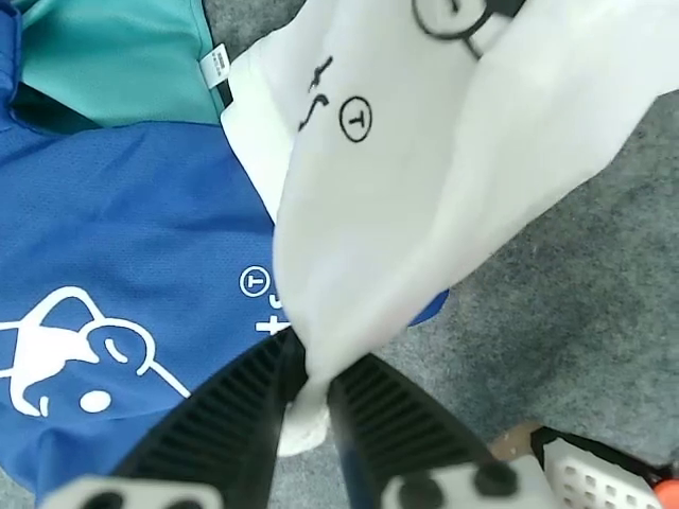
the grey bench seen at [573, 318] or the blue shirt seen at [127, 233] in front	blue shirt
Euclidean pixel [159, 153]–the teal shirt seen at [117, 53] (cm)	4.5
the teal shirt seen at [117, 53] vs pixel [647, 345] farther	pixel [647, 345]
